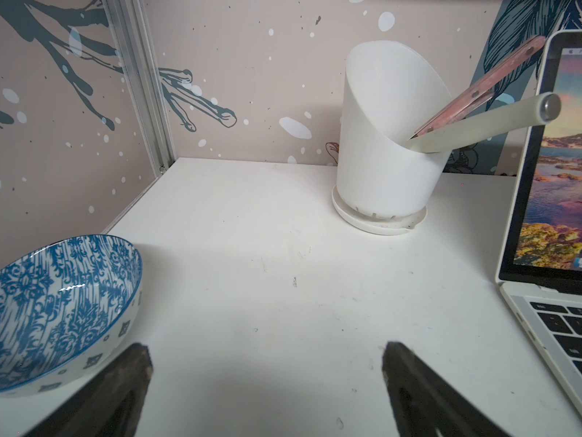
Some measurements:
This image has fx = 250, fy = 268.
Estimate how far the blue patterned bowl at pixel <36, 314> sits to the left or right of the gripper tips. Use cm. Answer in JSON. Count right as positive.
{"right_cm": -18.9}
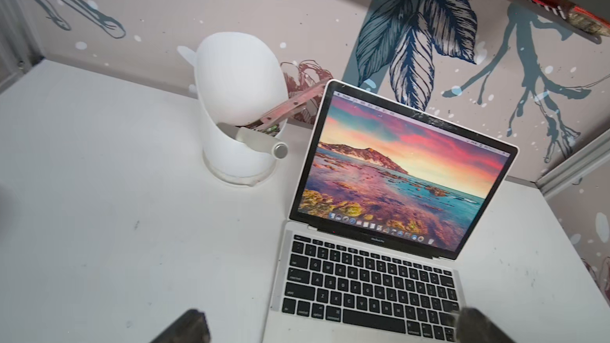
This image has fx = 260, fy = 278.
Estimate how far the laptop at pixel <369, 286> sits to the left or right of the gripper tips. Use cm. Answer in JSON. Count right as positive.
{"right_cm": 5.2}
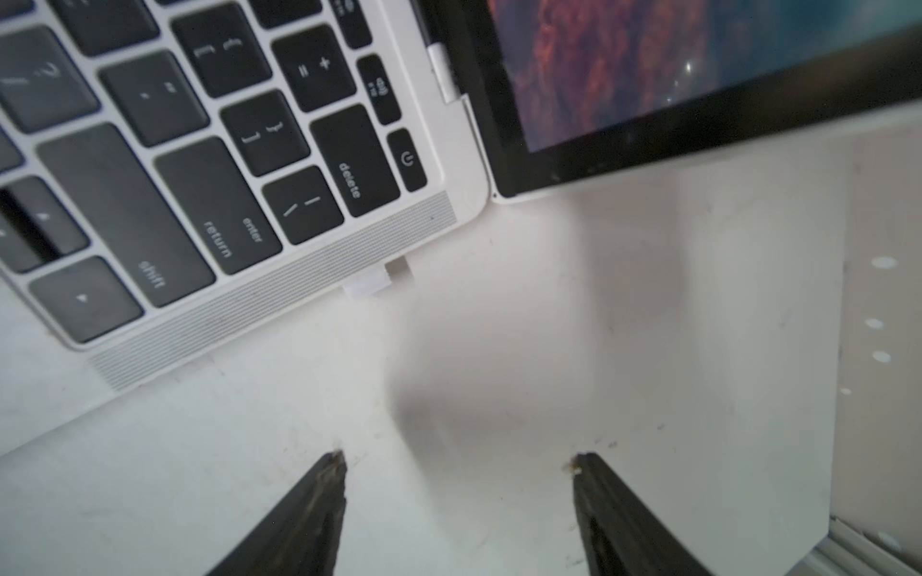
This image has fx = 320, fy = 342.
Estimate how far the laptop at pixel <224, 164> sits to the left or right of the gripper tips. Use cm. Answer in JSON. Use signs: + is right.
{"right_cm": -6.5}
